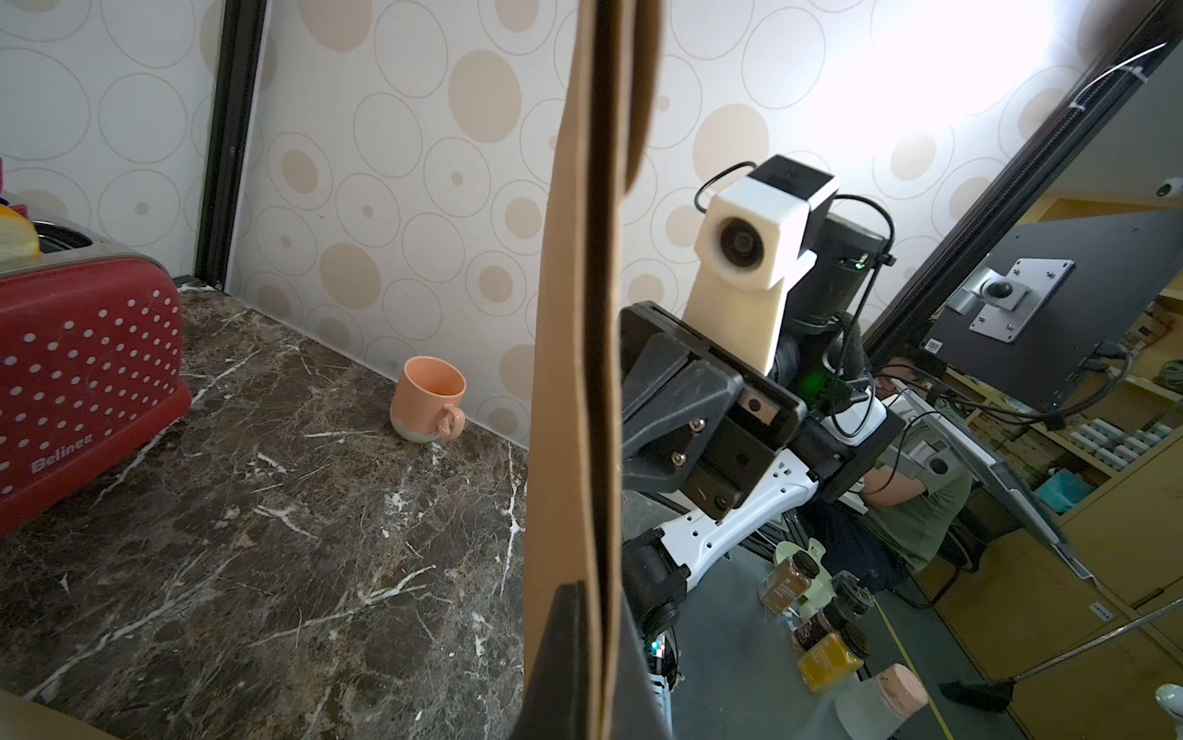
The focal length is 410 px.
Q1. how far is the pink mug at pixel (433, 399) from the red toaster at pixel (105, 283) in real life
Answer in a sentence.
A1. The segment joining the red toaster at pixel (105, 283) and the pink mug at pixel (433, 399) has a length of 31.4 cm.

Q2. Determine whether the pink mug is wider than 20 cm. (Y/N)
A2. N

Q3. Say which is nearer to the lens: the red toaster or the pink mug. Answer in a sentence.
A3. The red toaster and the pink mug differ in depth, and the closer of them is the red toaster.

